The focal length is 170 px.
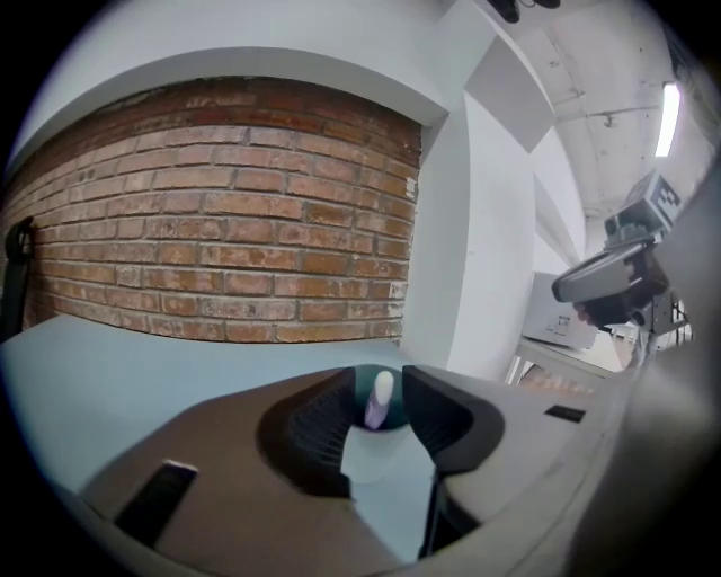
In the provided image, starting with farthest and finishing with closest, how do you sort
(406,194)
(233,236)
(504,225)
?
(406,194) > (504,225) > (233,236)

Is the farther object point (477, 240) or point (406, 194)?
point (406, 194)

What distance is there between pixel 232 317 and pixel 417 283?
1.526ft

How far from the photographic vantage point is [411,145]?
416 mm

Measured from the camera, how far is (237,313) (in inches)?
12.92

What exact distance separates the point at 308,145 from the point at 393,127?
260 millimetres

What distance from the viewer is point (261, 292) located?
345mm

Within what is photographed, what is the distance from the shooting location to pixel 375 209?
1.357 feet

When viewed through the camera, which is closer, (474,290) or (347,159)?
(474,290)

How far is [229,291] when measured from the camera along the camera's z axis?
0.316 m

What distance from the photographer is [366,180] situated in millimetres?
392

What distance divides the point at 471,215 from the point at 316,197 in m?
0.339

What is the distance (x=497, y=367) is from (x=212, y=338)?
81.2 centimetres

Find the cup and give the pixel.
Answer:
[363,380]

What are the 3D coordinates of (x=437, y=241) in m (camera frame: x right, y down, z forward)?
(0.175, -0.106, 0.386)

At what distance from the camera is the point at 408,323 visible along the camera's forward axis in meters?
0.479

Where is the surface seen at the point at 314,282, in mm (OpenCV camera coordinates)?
(-117, -8, 388)

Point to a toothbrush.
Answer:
[381,394]

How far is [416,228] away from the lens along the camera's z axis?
46.1cm
